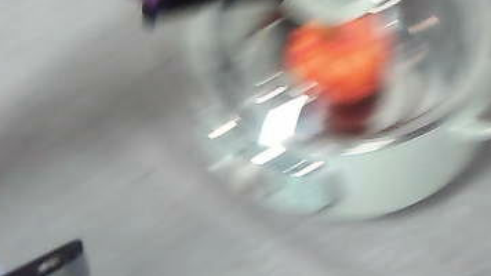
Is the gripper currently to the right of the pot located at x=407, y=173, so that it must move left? No
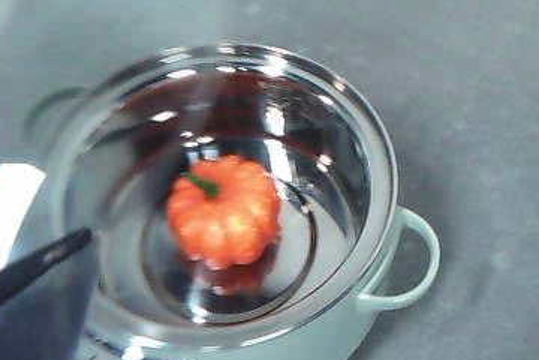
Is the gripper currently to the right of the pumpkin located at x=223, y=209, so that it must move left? Yes
